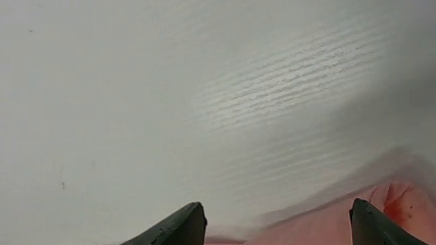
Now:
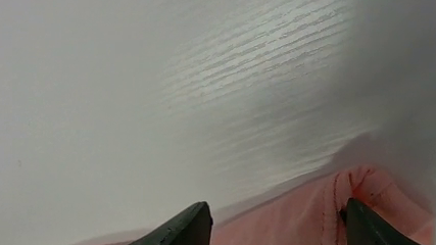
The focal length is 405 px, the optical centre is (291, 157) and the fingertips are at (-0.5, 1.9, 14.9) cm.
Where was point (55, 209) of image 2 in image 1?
[116, 207]
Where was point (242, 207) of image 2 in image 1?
[285, 214]
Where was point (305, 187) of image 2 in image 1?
[345, 199]
